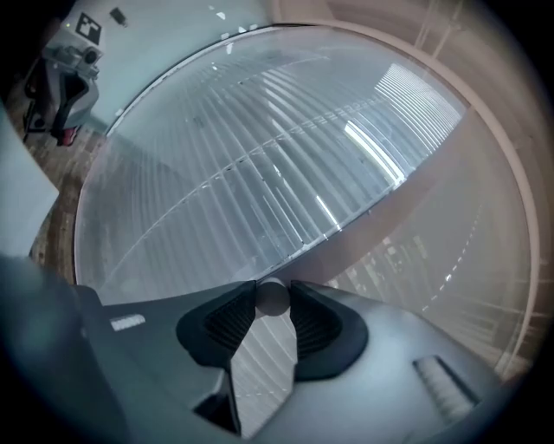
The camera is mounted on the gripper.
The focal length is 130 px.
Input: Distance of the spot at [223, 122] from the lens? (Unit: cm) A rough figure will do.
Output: That's 20 cm.
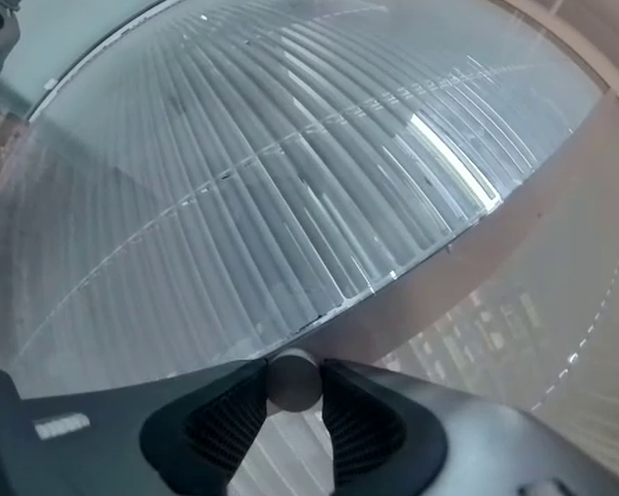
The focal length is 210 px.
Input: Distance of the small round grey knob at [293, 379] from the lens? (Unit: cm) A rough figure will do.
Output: That's 10 cm.
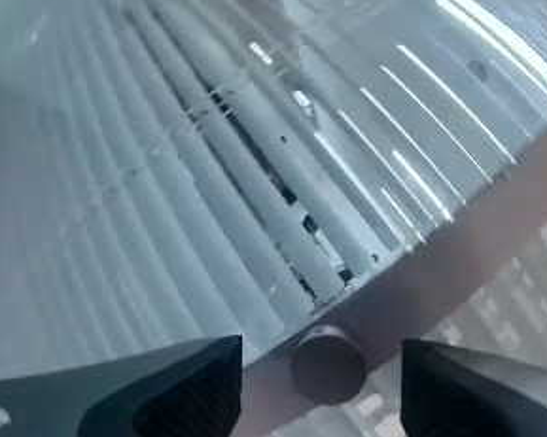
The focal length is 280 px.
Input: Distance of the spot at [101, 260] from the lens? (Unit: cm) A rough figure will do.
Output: That's 19 cm.
